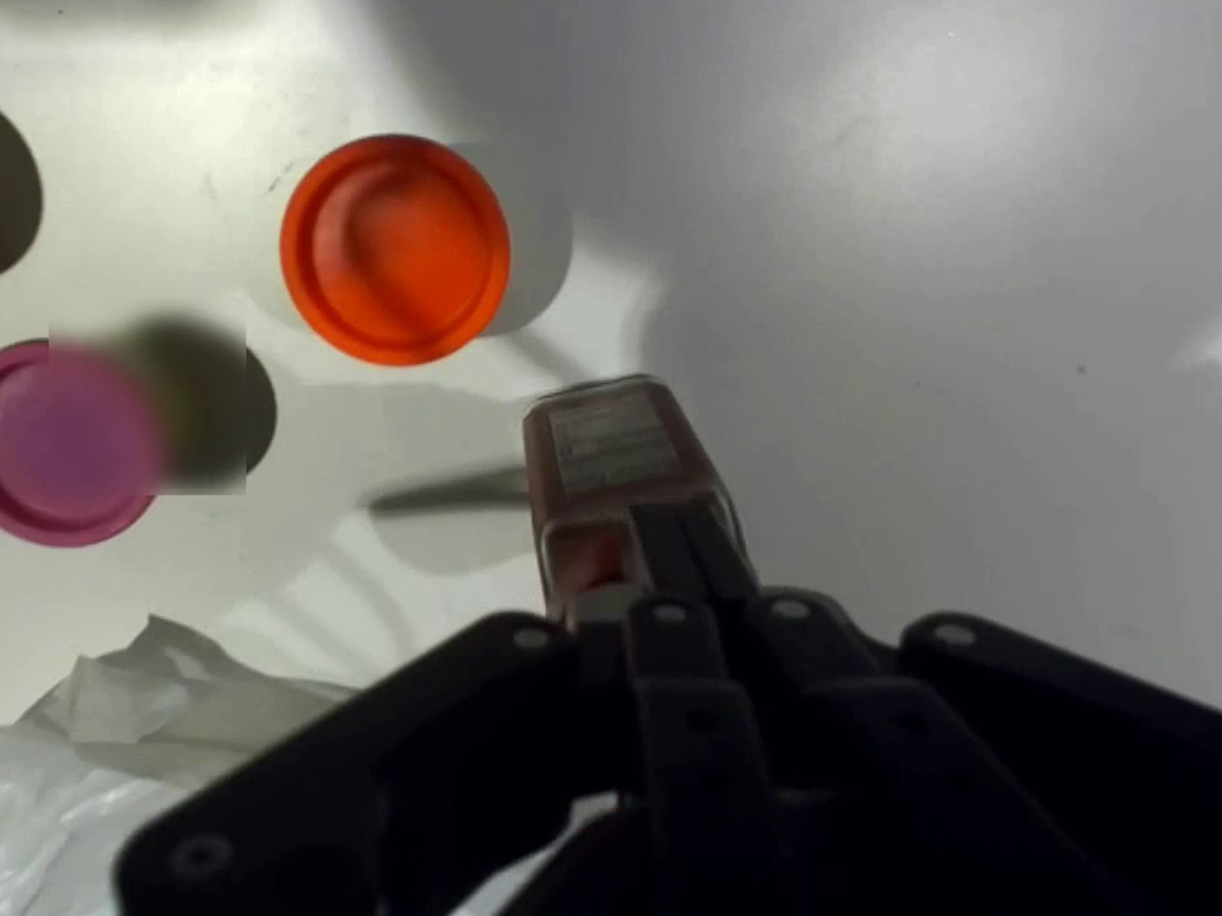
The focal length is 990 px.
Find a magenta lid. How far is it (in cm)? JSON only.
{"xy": [54, 451], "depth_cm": 23.7}
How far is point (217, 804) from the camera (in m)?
0.092
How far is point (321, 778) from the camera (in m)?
0.096
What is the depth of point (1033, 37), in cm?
25.4
